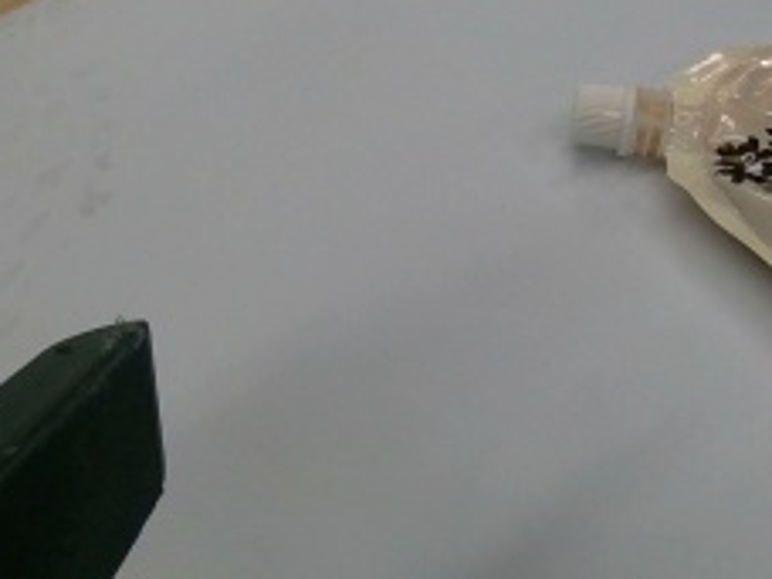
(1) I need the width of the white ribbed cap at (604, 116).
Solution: 1.7 cm
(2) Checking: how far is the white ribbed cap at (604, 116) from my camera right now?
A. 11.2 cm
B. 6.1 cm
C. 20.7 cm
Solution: C.
